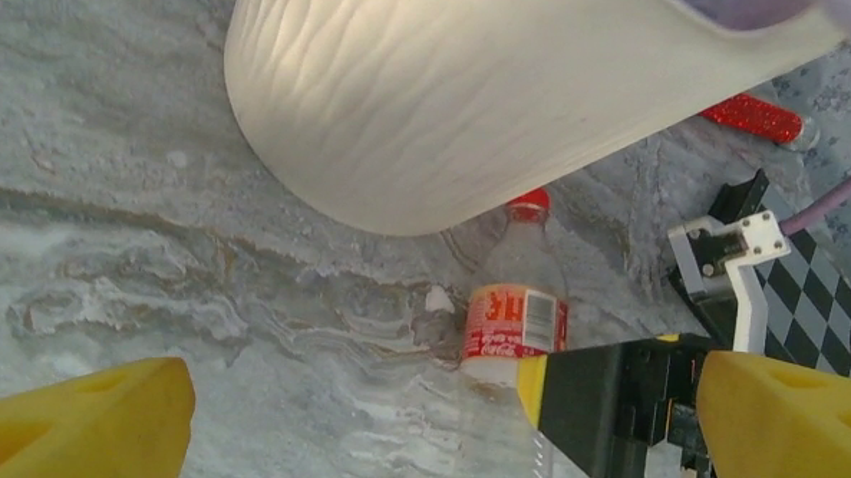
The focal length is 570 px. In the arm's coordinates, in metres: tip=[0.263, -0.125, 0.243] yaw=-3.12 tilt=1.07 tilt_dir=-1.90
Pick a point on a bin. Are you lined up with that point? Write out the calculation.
Bin: at (399, 73)
Where the gripper would land if lowered straight down: (190, 454)
Gap right in the picture ≈ 0.025 m
Gap up in the picture ≈ 0.128 m
Picture right, in the arm's axes = (cos(yaw), sin(yaw)) = (cos(-3.12), sin(-3.12)) = (-1.000, -0.022)
Picture up, in the arm's axes = (-sin(yaw), cos(yaw)) = (0.022, -1.000)
Move = gap right × picture right + gap up × picture up = 0.025 × (-1.000, -0.022) + 0.128 × (0.022, -1.000) = (-0.022, -0.129) m
Goal = tip + move = (0.263, -0.125) + (-0.022, -0.129) = (0.241, -0.254) m
Distance to move = √((-0.022)² + (-0.129)²) = 0.131 m
Lined up (within 0.02 m)? 0.131 ≥ 0.02, so no
